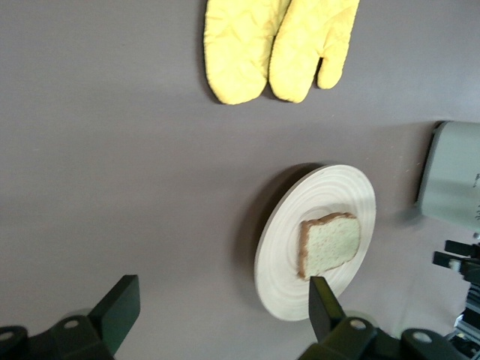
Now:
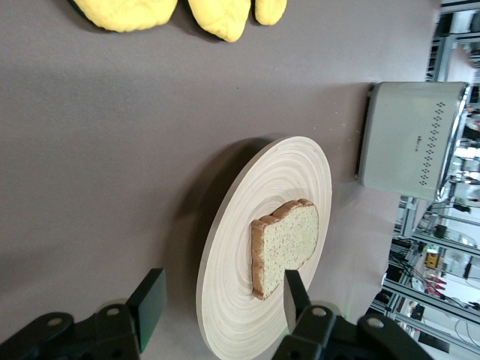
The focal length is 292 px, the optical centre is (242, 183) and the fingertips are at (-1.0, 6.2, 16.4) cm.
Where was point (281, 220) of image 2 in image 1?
[325, 224]
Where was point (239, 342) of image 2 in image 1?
[285, 306]
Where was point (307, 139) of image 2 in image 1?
[351, 167]
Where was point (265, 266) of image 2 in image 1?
[308, 256]
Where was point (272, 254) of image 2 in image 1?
[315, 248]
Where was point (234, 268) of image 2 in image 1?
[285, 252]
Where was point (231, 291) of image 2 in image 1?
[281, 268]
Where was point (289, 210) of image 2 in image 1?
[333, 218]
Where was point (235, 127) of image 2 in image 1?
[296, 155]
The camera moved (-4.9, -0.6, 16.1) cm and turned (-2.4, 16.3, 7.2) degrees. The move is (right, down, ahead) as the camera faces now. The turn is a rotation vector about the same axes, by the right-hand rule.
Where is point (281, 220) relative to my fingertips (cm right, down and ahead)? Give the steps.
In image 1: (325, 224)
Lens distortion: small
Without the rotation = (325, 224) rotated by (2.4, -16.3, -7.2) degrees = (243, 205)
Shift in x = 243 - 281 = -38 px
Pixels from centre = 243 - 242 = 1 px
Depth = (focal length × move right - pixels from centre × move ahead) / shift = (292 × (-4.9) - 1 × 16.1) / (-38) = (-1430.8 - 16.1) / (-38) = -1446.9 / (-38) = 38.1 cm
Right of the camera = (x - centre x) × depth / focal length = (281 - 242) × 38.1 / 292 = 5.1 cm
Down from the camera = (y - centre y) × depth / focal length = (220 - 183) × 38.1 / 292 = 4.8 cm
From the fingertips = (right, down, depth) - fingertips = (5.1, 4.8, 38.1) - (-1.0, 6.2, 16.4) = (6.1, -1.4, 21.7) cm
Would the fingertips close on that exact spot? no
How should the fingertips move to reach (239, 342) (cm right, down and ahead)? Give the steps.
In image 1: (285, 306)
Lens distortion: small
Without the rotation = (285, 306) rotated by (2.4, -16.3, -7.2) degrees = (216, 290)
Shift in y = 290 - 342 = -52 px
Pixels from centre = 290 - 183 = 107 px
Depth = (focal length × move down - pixels from centre × move ahead) / shift = (292 × (-0.6) - 107 × 16.1) / (-52) = (-175.2 - 1722.7) / (-52) = -1897.9 / (-52) = 36.5 cm
Right of the camera ≈ -0.4 cm
Down from the camera ≈ 20.1 cm
From the fingertips = (right, down, depth) - fingertips = (-0.4, 20.1, 36.5) - (-1.0, 6.2, 16.4) = (0.6, 13.9, 20.1) cm
Would the fingertips close on that exact spot? no
